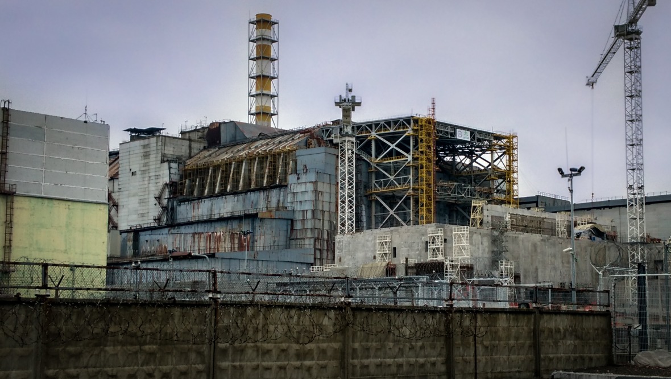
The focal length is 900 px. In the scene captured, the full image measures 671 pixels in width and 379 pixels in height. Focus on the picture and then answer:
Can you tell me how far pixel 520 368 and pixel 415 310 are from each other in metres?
6.33

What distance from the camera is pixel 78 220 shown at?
3145 inches

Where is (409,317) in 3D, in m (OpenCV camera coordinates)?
(2.76, 4.78, 33.66)

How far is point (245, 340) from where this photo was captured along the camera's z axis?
94.6ft

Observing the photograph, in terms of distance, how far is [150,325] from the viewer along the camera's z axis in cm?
2698

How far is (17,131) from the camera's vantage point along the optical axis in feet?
253

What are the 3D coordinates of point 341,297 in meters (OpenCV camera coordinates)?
(0.21, 3.85, 32.09)

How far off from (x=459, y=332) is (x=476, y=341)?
1.02 meters

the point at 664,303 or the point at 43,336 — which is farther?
the point at 664,303

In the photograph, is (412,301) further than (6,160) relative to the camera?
No

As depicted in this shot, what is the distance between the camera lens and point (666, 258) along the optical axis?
4488 cm

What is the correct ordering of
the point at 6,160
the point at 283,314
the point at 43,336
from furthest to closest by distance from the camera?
the point at 6,160
the point at 283,314
the point at 43,336

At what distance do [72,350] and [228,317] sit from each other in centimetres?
515

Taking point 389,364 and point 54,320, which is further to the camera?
point 389,364

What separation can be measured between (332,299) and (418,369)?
6.98 m

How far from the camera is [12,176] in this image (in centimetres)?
7625

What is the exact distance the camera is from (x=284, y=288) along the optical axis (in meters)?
51.2

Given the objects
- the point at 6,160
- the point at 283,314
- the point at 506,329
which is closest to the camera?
the point at 283,314

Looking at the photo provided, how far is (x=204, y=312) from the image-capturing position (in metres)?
28.1

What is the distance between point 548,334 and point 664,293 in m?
5.64

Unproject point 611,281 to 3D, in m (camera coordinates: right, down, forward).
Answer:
(13.23, 4.43, 43.09)

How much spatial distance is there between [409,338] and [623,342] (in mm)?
13626

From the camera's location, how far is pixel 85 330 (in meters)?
25.7
